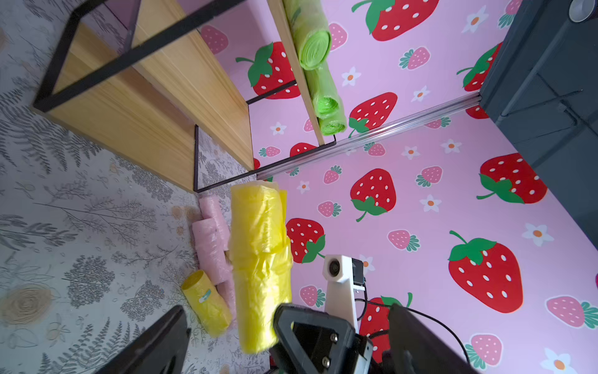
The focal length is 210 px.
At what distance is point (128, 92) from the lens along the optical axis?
1.352 feet

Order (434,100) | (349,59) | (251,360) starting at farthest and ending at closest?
(434,100)
(349,59)
(251,360)

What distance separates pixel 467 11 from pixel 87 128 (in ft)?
2.87

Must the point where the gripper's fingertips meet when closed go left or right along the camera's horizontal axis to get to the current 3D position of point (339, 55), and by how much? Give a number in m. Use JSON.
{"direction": "right", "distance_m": 0.135}

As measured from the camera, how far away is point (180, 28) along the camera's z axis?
0.665 feet

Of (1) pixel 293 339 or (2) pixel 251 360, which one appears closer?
(1) pixel 293 339

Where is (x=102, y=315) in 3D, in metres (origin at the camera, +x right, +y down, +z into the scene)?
(-0.261, 0.156, 0.288)

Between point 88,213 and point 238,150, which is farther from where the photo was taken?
point 238,150

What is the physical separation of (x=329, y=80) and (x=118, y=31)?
461 millimetres

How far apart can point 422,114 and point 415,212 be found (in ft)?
1.20

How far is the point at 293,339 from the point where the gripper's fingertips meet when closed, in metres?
0.11

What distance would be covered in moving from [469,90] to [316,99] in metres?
0.76

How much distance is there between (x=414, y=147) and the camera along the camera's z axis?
2.606 ft

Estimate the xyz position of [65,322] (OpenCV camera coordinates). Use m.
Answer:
(-0.275, 0.145, 0.253)

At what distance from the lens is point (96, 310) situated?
284 millimetres

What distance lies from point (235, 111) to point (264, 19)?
0.24 metres

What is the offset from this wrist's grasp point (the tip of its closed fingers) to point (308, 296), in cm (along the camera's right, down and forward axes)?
(5.8, 28.5, 64.0)

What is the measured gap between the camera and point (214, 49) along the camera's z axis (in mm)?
545

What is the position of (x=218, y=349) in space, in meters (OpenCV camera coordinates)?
(-0.162, 0.323, 0.466)

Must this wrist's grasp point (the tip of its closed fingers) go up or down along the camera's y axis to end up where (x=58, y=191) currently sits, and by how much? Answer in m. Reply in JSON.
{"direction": "up", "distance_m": 0.055}

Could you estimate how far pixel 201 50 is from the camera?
38.6 centimetres

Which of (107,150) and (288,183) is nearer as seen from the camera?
(107,150)

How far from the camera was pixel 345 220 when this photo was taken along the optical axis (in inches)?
30.98

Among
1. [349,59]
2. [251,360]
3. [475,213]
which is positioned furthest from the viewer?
[475,213]

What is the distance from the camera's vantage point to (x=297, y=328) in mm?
226

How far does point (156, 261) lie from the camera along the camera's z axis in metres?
0.38

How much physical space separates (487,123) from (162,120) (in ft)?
3.35
